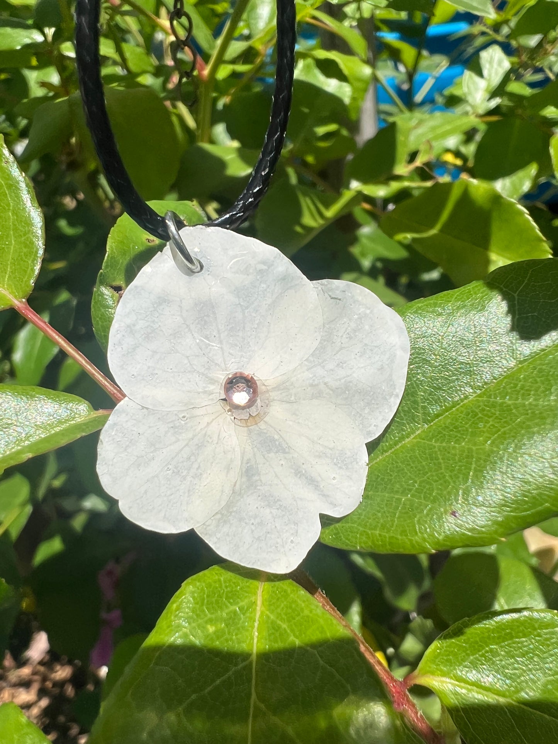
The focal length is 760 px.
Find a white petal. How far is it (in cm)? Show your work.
Location: (211, 321)
Endpoints: (109, 363), (308, 281)
Size in pixels = √((308 - 109)² + (363 - 281)²) = 215 px
Real size ≈ 2.2 cm
Depth = focal length × real size / size in pixels = 760 × 2.2 / 215 = 7.8 cm
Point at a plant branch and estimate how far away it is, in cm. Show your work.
Location: (68, 349)
Endpoints: (12, 297), (123, 399)
Size in pixels = √((123 - 12)² + (399 - 297)²) = 151 px
Real size ≈ 1.9 cm
Depth = focal length × real size / size in pixels = 760 × 1.9 / 151 = 9.6 cm
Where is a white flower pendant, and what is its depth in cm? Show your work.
Location: (245, 399)
Endpoints: (219, 553), (275, 250)
Size in pixels = √((275 - 219)² + (553 - 250)²) = 308 px
Real size ≈ 3.3 cm
Depth = focal length × real size / size in pixels = 760 × 3.3 / 308 = 8.1 cm
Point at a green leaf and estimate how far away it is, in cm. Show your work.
Location: (466, 229)
Endpoints: (385, 216), (547, 244)
Size in pixels = √((547 - 385)² + (244 - 216)²) = 164 px
Real size ≈ 2.9 cm
Depth = focal length × real size / size in pixels = 760 × 2.9 / 164 = 13.4 cm
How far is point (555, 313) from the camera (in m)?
0.09
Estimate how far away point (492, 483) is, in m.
0.09
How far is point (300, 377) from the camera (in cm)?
8.2
